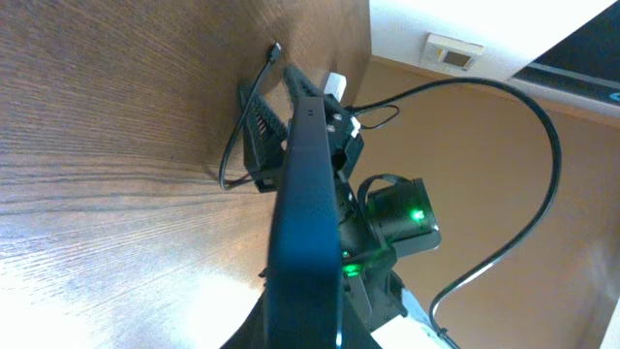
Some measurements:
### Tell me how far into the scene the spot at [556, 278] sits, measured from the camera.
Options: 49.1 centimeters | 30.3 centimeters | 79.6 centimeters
79.6 centimeters

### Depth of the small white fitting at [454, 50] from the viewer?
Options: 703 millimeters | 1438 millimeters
703 millimeters

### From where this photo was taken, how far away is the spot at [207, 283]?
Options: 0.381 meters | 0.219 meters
0.381 meters

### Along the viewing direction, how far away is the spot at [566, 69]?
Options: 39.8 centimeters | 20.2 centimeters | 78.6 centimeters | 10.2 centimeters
78.6 centimeters

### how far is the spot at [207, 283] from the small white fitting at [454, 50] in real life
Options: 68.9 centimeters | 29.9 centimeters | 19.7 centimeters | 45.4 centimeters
68.9 centimeters

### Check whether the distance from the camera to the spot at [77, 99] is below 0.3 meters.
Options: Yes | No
Yes

